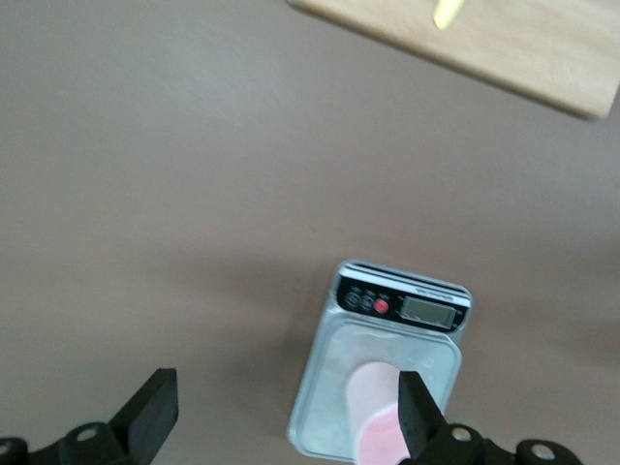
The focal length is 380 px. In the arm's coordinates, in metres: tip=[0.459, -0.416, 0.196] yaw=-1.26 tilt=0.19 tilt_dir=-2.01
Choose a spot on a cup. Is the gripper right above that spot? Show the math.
Cup: pixel (373, 413)
Going straight down, the gripper lands at: (273, 256)
Error right in the picture ≈ 0.067 m
Error up in the picture ≈ -0.094 m
Picture right, in the arm's axes = (cos(yaw), sin(yaw)) = (cos(-1.26), sin(-1.26)) = (0.306, -0.952)
Picture up, in the arm's axes = (-sin(yaw), cos(yaw)) = (0.952, 0.306)
Move = error right × picture right + error up × picture up = 0.067 × (0.306, -0.952) + (-0.094) × (0.952, 0.306) = (-0.069, -0.093) m
Goal = tip + move = (0.459, -0.416) + (-0.069, -0.093) = (0.390, -0.509) m
Length of the move = √((-0.069)² + (-0.093)²) = 0.116 m
Lined up (within 0.02 m)? 0.116 ≥ 0.02, so no
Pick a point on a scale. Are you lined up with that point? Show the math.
Scale: pixel (334, 367)
Going straight down, the gripper lands at: (273, 256)
Error right in the picture ≈ 0.053 m
Error up in the picture ≈ -0.102 m
Picture right, in the arm's axes = (cos(yaw), sin(yaw)) = (cos(-1.26), sin(-1.26)) = (0.306, -0.952)
Picture up, in the arm's axes = (-sin(yaw), cos(yaw)) = (0.952, 0.306)
Move = error right × picture right + error up × picture up = 0.053 × (0.306, -0.952) + (-0.102) × (0.952, 0.306) = (-0.081, -0.082) m
Goal = tip + move = (0.459, -0.416) + (-0.081, -0.082) = (0.378, -0.498) m
Length of the move = √((-0.081)² + (-0.082)²) = 0.115 m
Lined up (within 0.02 m)? 0.115 ≥ 0.02, so no
